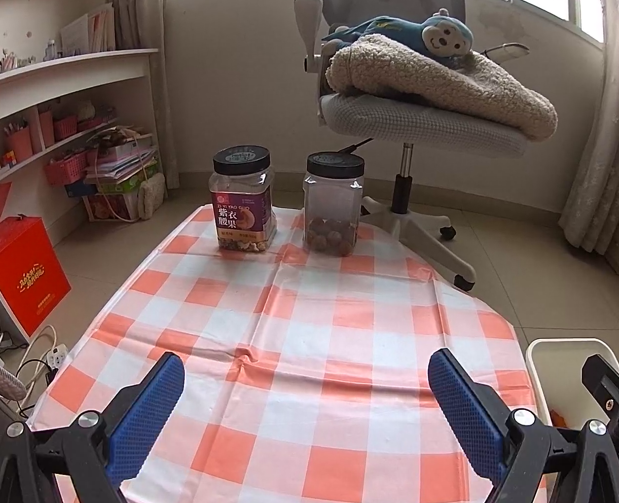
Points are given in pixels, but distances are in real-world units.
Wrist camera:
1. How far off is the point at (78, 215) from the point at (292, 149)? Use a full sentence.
The point at (292, 149) and the point at (78, 215) sit about 110 centimetres from each other.
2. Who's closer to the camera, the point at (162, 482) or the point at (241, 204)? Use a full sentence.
Checking the point at (162, 482) against the point at (241, 204), the one with less depth is the point at (162, 482).
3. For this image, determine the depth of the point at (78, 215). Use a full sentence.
The photo places the point at (78, 215) at a depth of 118 centimetres.
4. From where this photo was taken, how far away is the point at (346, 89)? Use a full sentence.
The distance between the lens and the point at (346, 89) is 54 centimetres.
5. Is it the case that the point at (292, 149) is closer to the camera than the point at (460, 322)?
nope
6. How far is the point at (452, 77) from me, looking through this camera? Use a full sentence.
Measured from the camera, the point at (452, 77) is 46 centimetres away.
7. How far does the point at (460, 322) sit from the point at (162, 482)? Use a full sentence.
The distance separating the point at (162, 482) and the point at (460, 322) is roughly 42 centimetres.
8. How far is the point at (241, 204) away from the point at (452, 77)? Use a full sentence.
Measured point to point, the point at (241, 204) and the point at (452, 77) are 46 centimetres apart.
